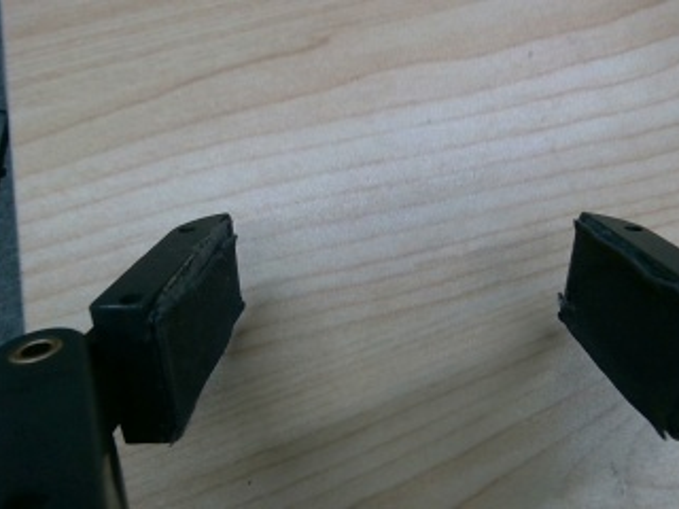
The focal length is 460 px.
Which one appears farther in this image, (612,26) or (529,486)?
(612,26)

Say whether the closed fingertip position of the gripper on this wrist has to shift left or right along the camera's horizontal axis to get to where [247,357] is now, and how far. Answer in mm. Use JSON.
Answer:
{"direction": "left", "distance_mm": 33}

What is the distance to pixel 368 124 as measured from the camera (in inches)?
4.90

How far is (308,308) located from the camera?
108 millimetres

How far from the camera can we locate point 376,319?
0.349 feet

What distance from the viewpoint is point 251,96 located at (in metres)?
0.13

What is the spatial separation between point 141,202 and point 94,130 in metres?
0.03

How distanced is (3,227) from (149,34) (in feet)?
2.96

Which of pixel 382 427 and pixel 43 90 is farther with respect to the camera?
pixel 43 90

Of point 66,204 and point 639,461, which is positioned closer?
point 639,461

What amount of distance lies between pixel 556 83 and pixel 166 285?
11.7 centimetres

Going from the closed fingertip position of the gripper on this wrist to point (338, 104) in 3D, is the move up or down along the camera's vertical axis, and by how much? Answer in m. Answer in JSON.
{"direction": "up", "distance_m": 0.037}

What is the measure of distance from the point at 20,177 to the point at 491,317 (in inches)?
4.86

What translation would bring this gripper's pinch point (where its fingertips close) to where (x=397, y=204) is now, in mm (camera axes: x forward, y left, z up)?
(9, -3, 8)

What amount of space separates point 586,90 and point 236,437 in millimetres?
128

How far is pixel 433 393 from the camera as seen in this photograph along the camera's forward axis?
100 mm

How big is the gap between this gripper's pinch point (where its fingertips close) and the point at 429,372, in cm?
3.2

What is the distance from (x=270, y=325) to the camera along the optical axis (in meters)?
0.11

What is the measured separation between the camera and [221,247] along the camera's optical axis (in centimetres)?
8.6

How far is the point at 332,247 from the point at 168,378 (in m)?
0.05

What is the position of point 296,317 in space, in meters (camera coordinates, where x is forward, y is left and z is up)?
(0.107, 0.010, -0.014)

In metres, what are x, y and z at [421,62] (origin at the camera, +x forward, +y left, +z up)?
(0.131, -0.024, 0.055)

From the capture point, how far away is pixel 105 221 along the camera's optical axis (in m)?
0.12

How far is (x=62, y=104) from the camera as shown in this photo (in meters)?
0.13

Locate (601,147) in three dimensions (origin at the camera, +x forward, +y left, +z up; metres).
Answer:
(0.119, -0.071, 0.029)
